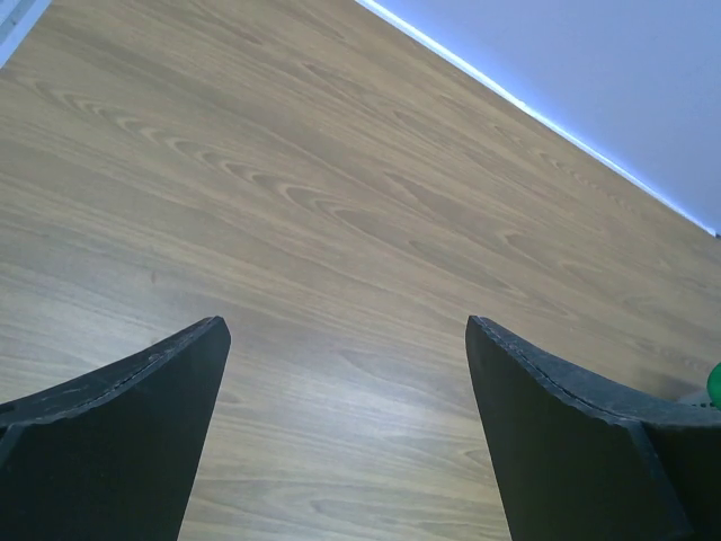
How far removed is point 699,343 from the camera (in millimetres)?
730

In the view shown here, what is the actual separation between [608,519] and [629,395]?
0.02m

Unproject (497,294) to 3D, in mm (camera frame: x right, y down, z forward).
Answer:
(167, 22, 551)

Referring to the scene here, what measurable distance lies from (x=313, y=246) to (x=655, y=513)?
1.337 ft

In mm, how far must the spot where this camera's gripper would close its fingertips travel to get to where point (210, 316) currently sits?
271

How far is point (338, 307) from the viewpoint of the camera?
446 millimetres

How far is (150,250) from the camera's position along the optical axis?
0.38 m

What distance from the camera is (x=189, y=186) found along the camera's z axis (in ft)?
1.34

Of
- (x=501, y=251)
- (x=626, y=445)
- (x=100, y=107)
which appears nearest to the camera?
(x=626, y=445)

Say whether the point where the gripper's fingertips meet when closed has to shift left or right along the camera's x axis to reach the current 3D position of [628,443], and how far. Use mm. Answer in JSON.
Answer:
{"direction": "right", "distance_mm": 43}

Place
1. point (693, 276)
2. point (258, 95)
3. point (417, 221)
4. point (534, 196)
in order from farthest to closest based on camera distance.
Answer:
point (693, 276)
point (534, 196)
point (417, 221)
point (258, 95)

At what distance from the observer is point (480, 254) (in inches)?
21.91

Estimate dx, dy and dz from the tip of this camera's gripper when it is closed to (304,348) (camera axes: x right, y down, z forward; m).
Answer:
(-0.050, 0.052, 0.269)

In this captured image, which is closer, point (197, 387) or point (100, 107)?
point (197, 387)

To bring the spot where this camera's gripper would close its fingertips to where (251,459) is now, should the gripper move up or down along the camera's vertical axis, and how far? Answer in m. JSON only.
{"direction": "down", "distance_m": 0.138}

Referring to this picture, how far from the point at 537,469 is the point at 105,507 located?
8.6 cm

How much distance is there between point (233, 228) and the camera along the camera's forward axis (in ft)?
1.37

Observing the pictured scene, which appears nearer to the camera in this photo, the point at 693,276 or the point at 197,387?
the point at 197,387

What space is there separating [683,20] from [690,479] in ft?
2.26

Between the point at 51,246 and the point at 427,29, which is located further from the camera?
the point at 427,29

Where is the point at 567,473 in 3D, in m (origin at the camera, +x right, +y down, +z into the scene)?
(0.037, 0.036, 0.080)

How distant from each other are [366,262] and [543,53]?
413 mm

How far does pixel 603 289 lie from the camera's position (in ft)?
2.14

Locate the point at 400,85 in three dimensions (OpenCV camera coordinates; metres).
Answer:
(0.048, -0.250, 0.572)

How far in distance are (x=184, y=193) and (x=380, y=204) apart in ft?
0.69

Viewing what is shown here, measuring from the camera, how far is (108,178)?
378mm

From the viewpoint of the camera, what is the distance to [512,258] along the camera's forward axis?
580 millimetres
